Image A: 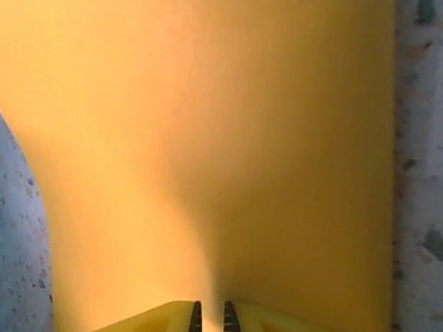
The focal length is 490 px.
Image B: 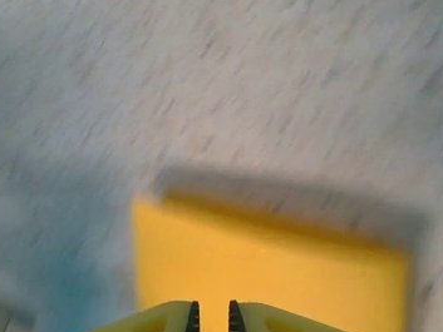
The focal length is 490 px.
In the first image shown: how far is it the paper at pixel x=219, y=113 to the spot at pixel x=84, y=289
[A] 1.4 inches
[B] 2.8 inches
B
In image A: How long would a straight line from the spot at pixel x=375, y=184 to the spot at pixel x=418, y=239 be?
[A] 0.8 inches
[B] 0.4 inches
B
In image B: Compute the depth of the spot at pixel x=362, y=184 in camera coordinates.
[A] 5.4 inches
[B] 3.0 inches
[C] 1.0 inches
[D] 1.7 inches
A
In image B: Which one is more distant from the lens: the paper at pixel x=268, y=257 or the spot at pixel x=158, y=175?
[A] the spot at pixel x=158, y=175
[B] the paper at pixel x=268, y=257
A
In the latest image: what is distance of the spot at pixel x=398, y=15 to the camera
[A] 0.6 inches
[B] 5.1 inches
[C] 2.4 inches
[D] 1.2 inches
B
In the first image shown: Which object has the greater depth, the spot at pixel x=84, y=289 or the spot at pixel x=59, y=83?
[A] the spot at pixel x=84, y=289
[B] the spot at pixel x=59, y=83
A
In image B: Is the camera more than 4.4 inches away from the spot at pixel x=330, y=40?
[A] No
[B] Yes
B
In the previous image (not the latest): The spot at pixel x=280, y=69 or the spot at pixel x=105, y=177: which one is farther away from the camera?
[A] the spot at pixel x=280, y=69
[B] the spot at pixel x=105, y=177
B
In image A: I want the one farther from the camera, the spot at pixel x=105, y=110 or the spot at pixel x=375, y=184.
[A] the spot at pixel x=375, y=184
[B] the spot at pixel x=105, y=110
B
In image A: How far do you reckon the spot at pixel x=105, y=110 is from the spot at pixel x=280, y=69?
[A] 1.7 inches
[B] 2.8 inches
A
